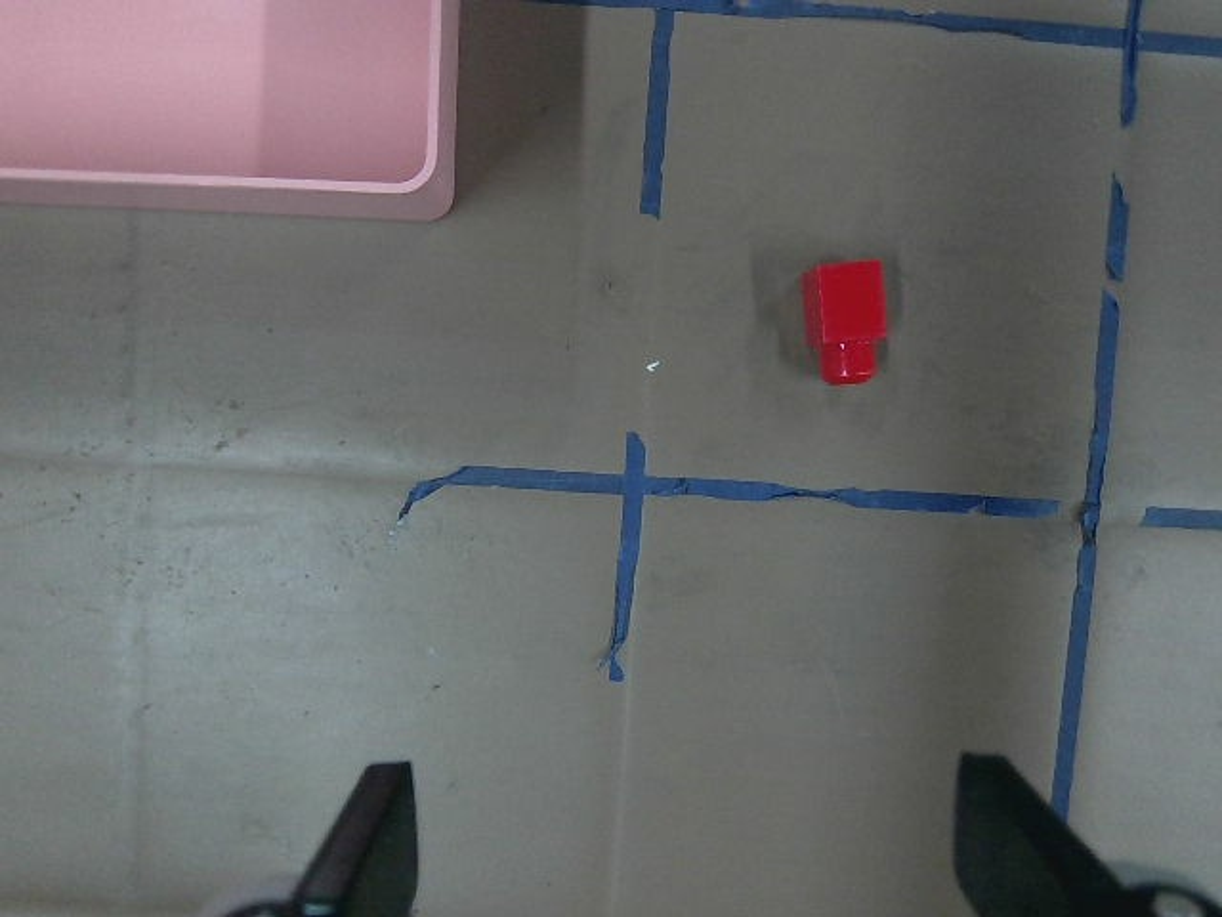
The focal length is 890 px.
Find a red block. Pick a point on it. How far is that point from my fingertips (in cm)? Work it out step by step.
Where the fingertips would meet: at (680, 778), depth: about 16.0 cm
Red block: at (842, 295), depth: about 41.5 cm
Ahead = object depth - fingertip depth = 41.5 - 16.0 = 25.5 cm
Right of the fingertips: about 9.5 cm
Down from the fingertips: about -13.4 cm
Total distance = sqrt(ahead^2 + right^2 + down^2) = sqrt(25.5^2 + 9.5^2 + (-13.4)^2) = 30.3 cm
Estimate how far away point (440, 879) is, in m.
0.463
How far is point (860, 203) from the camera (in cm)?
44.5
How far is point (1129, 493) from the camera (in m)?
0.460
